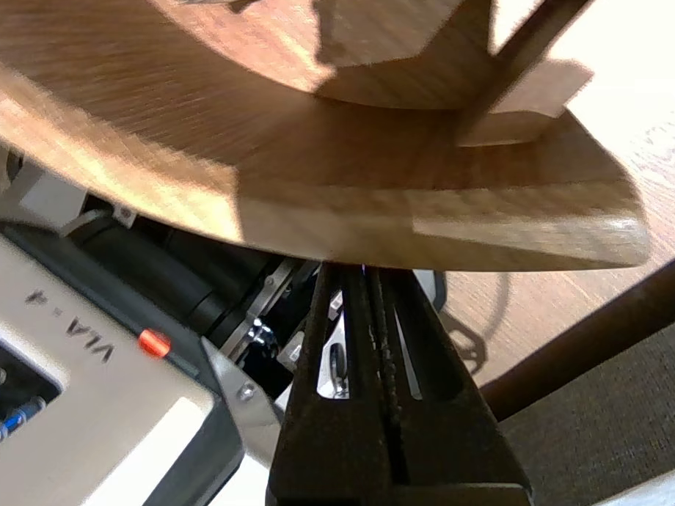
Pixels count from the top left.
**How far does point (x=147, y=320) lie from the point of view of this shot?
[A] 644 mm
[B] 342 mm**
[B]

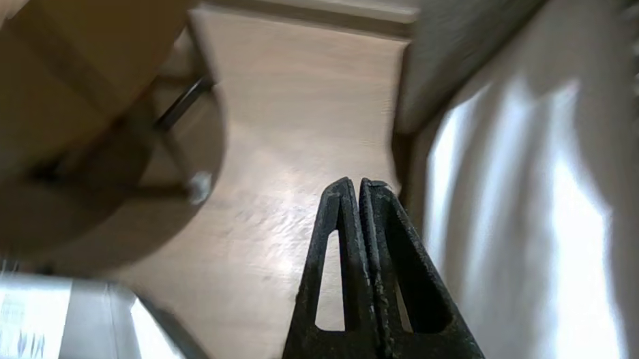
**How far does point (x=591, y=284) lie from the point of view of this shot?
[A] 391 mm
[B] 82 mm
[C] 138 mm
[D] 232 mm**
[D]

